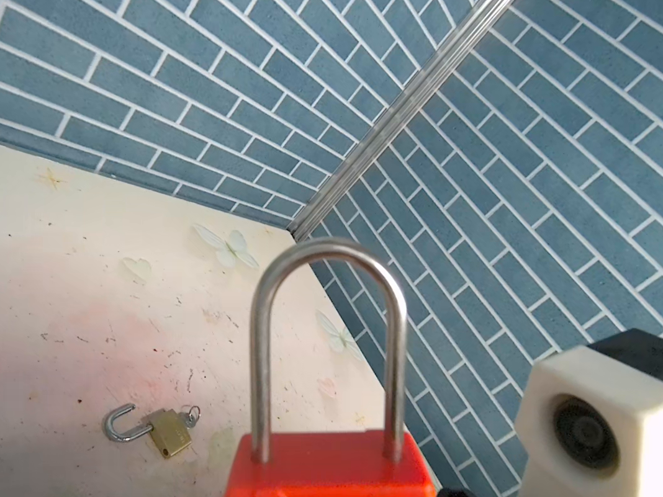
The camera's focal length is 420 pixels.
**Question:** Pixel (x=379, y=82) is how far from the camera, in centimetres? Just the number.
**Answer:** 76.3

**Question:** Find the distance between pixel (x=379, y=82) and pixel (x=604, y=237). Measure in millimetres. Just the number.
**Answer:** 433

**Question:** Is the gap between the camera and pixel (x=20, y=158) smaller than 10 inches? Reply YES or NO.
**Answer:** NO.

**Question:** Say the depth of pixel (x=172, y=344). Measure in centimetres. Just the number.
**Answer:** 44.5

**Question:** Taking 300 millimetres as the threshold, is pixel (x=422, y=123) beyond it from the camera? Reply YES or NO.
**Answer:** YES.

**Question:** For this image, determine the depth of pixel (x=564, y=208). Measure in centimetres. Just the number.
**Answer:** 65.7

